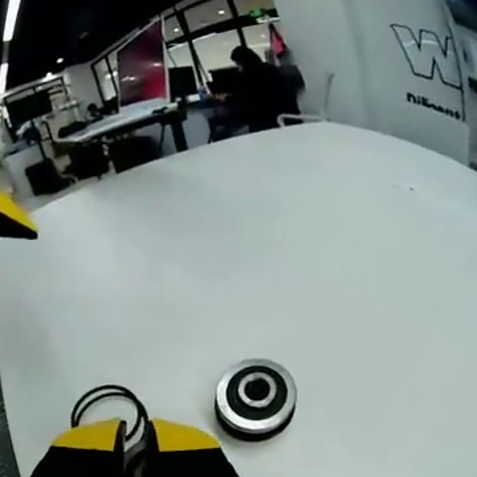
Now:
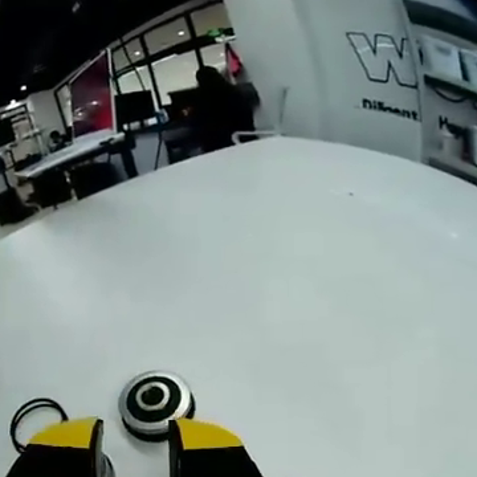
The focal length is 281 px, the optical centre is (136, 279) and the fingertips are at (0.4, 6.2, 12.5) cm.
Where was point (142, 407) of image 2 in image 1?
[245, 401]
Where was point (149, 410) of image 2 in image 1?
[253, 405]
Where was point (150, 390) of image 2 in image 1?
[254, 382]
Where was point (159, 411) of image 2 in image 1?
[265, 407]
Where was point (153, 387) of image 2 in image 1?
[257, 379]
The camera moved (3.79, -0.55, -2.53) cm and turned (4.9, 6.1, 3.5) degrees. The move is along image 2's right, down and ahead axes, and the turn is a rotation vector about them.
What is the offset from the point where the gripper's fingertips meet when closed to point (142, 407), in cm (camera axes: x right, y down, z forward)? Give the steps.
Same point in image 1: (245, 401)
Lens distortion: too large to triangulate
Depth by eye ≈ 14.4 cm
Right of the camera ≈ 0.4 cm
Down from the camera ≈ 7.1 cm
Offset = (right, down, depth) - fingertips = (0.4, 7.1, 14.4) - (0.4, 6.2, 12.5) = (0.0, 0.9, 1.9) cm
Between the fingers? no
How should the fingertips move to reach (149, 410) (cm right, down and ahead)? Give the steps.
Same point in image 1: (253, 405)
Lens distortion: too large to triangulate
Depth by eye ≈ 14.2 cm
Right of the camera ≈ 0.7 cm
Down from the camera ≈ 7.1 cm
Offset = (right, down, depth) - fingertips = (0.7, 7.1, 14.2) - (0.4, 6.2, 12.5) = (0.3, 0.9, 1.7) cm
Between the fingers? no
